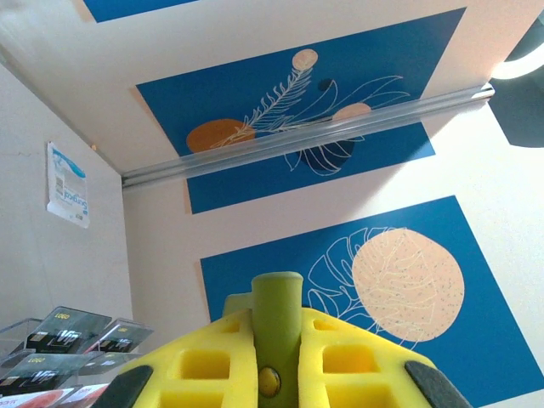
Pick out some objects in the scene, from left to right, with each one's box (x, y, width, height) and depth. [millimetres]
1. clear plastic card holder: [0, 352, 102, 44]; 267 mm
2. clear plastic card holder: [26, 306, 85, 48]; 282 mm
3. white plastic packet: [47, 142, 42, 86]; 512 mm
4. clear plastic card holder: [77, 353, 64, 33]; 376 mm
5. clear plastic card holder: [79, 319, 75, 34]; 359 mm
6. blue art print: [137, 8, 327, 204]; 706 mm
7. blue art print: [201, 196, 343, 210]; 725 mm

